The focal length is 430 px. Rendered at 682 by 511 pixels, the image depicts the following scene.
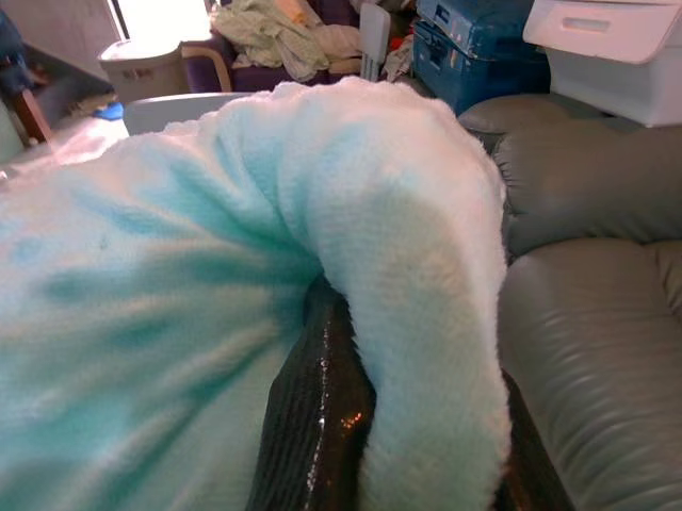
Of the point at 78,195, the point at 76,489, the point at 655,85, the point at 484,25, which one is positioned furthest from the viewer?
the point at 484,25

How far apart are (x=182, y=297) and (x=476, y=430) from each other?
2.58 inches

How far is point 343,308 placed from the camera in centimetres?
7.2

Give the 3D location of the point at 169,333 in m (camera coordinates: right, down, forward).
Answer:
(-0.036, 0.018, 0.091)

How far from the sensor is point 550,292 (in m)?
0.692

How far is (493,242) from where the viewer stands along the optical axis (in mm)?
67

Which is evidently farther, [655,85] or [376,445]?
[655,85]

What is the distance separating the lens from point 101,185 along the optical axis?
0.104 meters

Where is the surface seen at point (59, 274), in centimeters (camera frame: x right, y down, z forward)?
(-5.6, 0.5, 8.7)

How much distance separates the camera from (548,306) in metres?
0.681

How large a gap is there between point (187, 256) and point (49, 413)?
38 millimetres

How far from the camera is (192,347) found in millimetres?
92

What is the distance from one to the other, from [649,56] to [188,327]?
902mm

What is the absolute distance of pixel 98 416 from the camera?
0.083 m

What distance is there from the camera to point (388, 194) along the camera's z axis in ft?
0.212

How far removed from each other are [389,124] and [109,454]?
0.262 ft

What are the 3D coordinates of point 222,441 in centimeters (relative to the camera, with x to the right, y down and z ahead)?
(-2.4, 3.8, 8.7)

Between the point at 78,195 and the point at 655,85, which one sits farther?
the point at 655,85

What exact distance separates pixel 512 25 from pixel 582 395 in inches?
33.04

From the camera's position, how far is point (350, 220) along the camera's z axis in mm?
67

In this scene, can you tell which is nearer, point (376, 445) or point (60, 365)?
point (376, 445)

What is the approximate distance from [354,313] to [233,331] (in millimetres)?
42

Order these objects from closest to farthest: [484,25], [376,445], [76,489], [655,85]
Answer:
[376,445], [76,489], [655,85], [484,25]
